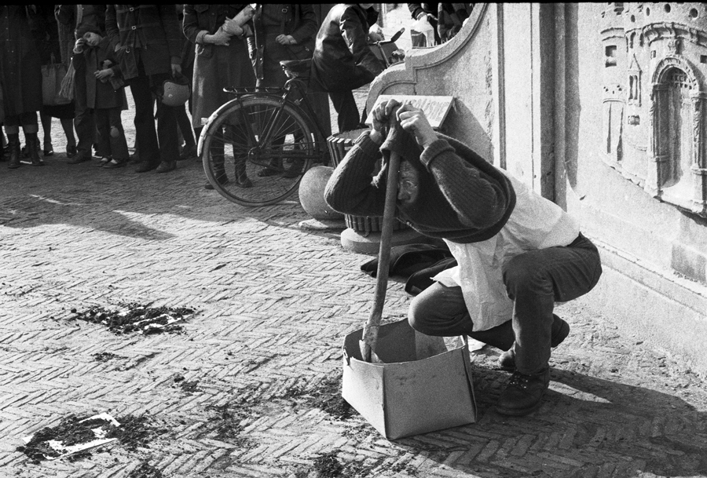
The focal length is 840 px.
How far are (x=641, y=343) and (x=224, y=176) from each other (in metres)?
4.66

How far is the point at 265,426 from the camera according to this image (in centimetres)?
399

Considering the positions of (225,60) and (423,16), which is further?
(423,16)

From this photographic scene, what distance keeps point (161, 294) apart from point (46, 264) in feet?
5.10

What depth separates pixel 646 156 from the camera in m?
4.54

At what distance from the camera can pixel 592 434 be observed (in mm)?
3729

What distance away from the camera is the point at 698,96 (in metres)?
4.05

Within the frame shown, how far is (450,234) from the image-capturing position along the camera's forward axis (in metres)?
3.78

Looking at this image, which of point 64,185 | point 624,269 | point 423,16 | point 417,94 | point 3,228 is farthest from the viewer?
point 423,16

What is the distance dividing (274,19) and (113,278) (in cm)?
362

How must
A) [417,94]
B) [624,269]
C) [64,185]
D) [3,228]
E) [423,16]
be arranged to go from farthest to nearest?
[423,16]
[64,185]
[3,228]
[417,94]
[624,269]

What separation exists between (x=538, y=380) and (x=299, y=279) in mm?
2599

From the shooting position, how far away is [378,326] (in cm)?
396

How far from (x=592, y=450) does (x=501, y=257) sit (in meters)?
0.92

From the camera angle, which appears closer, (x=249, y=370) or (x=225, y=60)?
(x=249, y=370)

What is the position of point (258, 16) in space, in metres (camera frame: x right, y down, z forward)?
(-0.99, -2.32, 8.80)

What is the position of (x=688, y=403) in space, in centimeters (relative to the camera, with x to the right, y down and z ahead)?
(158, 77, 398)

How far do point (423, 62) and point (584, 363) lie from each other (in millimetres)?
2957

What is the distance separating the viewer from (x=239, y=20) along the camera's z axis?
9.02 meters

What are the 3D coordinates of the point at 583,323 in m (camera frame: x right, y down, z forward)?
(1.37, 0.51, 5.04)

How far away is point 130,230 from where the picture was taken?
7914 millimetres

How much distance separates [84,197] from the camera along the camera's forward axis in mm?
9422

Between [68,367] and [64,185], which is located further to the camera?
[64,185]
